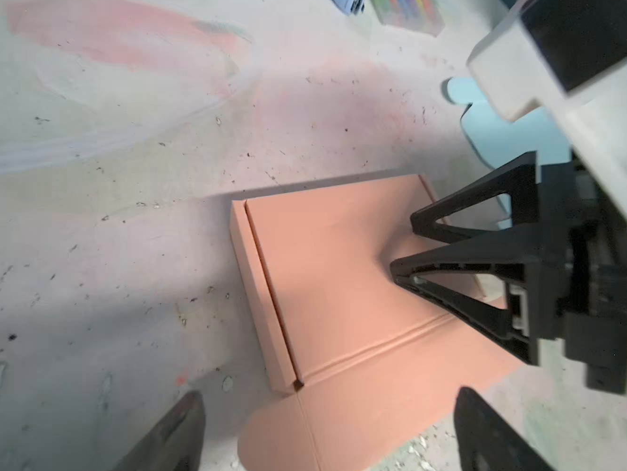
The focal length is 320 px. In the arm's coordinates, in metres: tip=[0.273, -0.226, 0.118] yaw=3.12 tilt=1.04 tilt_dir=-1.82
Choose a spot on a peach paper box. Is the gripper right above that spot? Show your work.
Peach paper box: pixel (372, 360)
Going straight down, the gripper lands at: (252, 413)
Offset right in the picture ≈ 0.053 m
Offset up in the picture ≈ 0.022 m
Picture right, in the arm's axes = (cos(yaw), sin(yaw)) = (cos(3.12), sin(3.12)) = (-1.000, 0.022)
Picture up, in the arm's axes = (-sin(yaw), cos(yaw)) = (-0.022, -1.000)
Move = offset right × picture right + offset up × picture up = 0.053 × (-1.000, 0.022) + 0.022 × (-0.022, -1.000) = (-0.053, -0.021) m
Target = tip + move = (0.273, -0.226) + (-0.053, -0.021) = (0.220, -0.247) m
Length of the move = √((-0.053)² + (-0.021)²) = 0.057 m
Lined up (within 0.02 m)? 0.057 ≥ 0.02, so no
